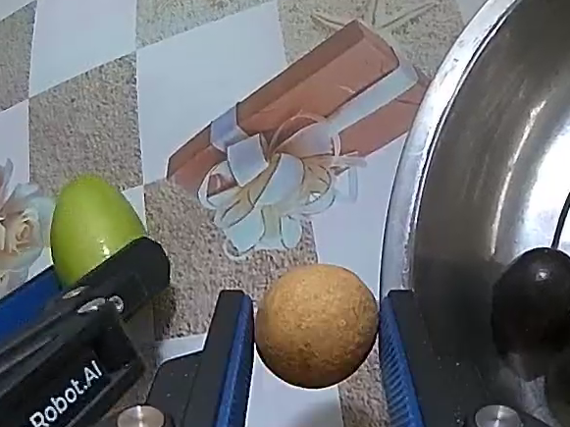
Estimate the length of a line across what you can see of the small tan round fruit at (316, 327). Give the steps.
True size ≈ 2.6 cm
Edges: (316, 263), (316, 389)
Size in pixels = 389 - 263 = 126 px
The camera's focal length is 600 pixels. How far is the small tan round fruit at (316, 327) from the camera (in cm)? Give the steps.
Depth = focal length · true size / size in pixels = 600 · 2.6 / 126 = 12.4 cm
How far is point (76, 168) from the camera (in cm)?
24.7
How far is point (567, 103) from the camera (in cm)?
17.7
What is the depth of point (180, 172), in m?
0.225
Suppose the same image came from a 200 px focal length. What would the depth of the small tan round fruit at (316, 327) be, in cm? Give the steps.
Depth = focal length · true size / size in pixels = 200 · 2.6 / 126 = 4.1 cm
